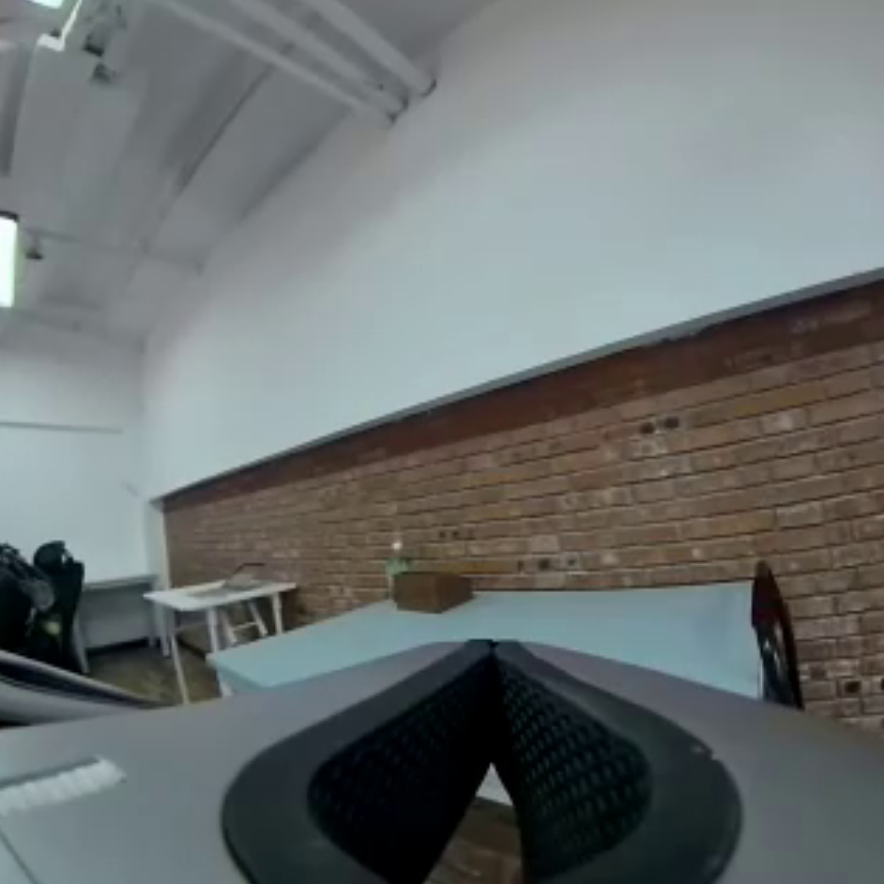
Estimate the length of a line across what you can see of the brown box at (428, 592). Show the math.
Physical size ≈ 25.0 cm
Edge pixels: (392, 592), (471, 592)
Size in the image = 471 - 392 = 79 px
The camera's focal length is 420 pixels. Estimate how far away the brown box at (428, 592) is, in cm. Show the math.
Distance = focal length · physical size / size in the image = 420 · 25.0 / 79 = 132.9 cm
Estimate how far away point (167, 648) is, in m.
2.935
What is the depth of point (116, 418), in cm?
346.4
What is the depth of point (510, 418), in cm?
138.1
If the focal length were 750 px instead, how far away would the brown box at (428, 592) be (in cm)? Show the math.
Distance = focal length · physical size / size in the image = 750 · 25.0 / 79 = 237.3 cm
